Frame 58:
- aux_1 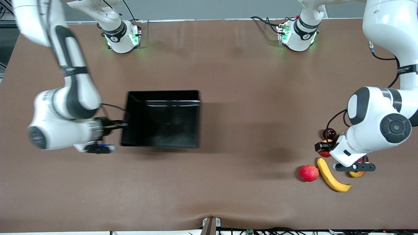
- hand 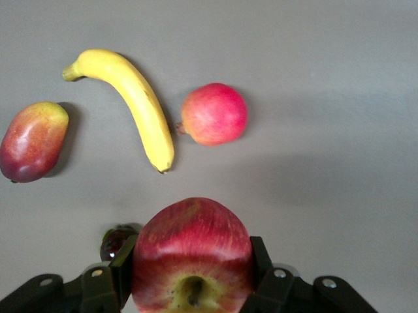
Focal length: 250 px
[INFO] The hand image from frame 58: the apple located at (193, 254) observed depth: 12.5 cm
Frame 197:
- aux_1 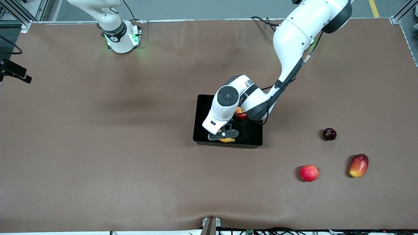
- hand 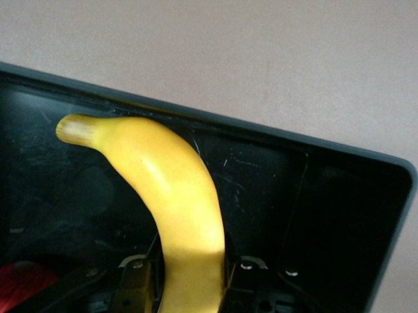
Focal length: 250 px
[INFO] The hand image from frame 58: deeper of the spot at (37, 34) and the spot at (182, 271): the spot at (37, 34)
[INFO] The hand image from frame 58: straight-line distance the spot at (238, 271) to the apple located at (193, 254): 2.5 cm
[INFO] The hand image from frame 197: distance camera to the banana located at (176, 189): 12.2 cm
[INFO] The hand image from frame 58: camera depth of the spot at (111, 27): 33.3 cm
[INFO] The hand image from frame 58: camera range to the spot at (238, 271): 12.7 cm
